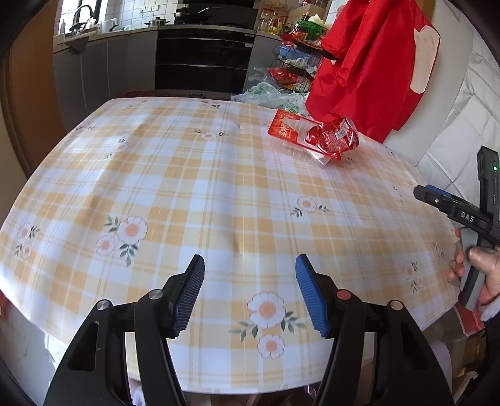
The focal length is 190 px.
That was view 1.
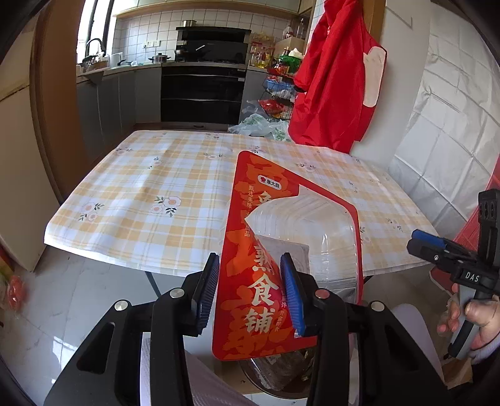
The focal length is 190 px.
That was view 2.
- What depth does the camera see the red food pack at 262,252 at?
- 106 mm
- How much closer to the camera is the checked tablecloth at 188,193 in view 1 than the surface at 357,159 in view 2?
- 535 mm
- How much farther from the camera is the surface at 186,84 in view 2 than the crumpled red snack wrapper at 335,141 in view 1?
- 1317 mm
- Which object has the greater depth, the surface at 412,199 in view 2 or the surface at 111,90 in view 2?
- the surface at 111,90 in view 2
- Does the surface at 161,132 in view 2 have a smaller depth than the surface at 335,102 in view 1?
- nope
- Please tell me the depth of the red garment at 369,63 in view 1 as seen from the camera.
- 354 mm
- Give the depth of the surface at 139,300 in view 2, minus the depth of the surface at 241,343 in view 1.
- 489 mm
